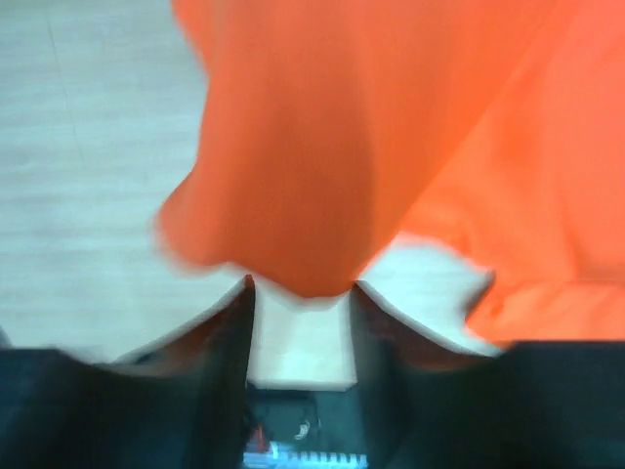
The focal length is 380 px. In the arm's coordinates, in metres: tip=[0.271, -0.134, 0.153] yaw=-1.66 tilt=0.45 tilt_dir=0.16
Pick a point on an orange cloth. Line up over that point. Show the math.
Orange cloth: pixel (461, 122)
Spot straight below the gripper: (325, 198)
Gap right in the picture ~ 0.081 m
Gap up in the picture ~ 0.043 m
Picture right, in the arm's axes = (cos(yaw), sin(yaw)) = (cos(-1.66), sin(-1.66)) = (-0.089, -0.996)
Picture up, in the arm's axes = (-sin(yaw), cos(yaw)) = (0.996, -0.089)
Move = gap right * picture right + gap up * picture up = 0.081 * (-0.089, -0.996) + 0.043 * (0.996, -0.089) = (0.036, -0.085) m
Target = tip + move = (0.271, -0.134) + (0.036, -0.085) = (0.307, -0.219) m
Distance to move = sqrt(0.036**2 + (-0.085)**2) = 0.092 m
Lined up before moving (within 0.02 m)? 0.092 >= 0.02, so no
